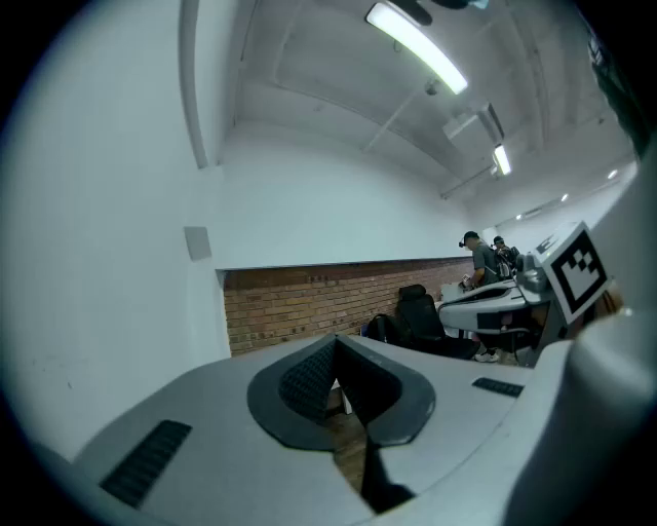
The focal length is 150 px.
Operator: Now determine: point x=196, y=295 or point x=308, y=178, which is farther from the camera?
Robot: point x=308, y=178
Operator: What's the depth of point x=313, y=227 in this frame, in m?
Robot: 1.33
Operator: How far off is point x=372, y=203 from point x=274, y=283, in m?
Robot: 1.36
Operator: If you measured straight from point x=313, y=227 to point x=308, y=178 with a ruler, what would you get, in m?
Robot: 0.55
Operator: Is point x=274, y=283 further away from the camera than point x=460, y=156?
Robot: no
Operator: Let me know the depth of point x=372, y=203. [m]
Robot: 1.71
